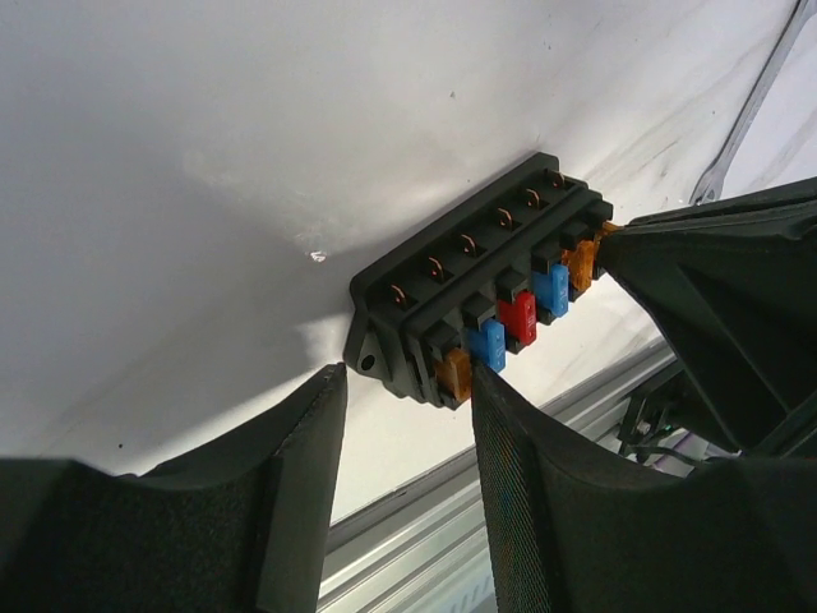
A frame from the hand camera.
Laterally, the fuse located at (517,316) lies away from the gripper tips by 4.0 cm right.
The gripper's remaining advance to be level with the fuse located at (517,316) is 1.7 cm.
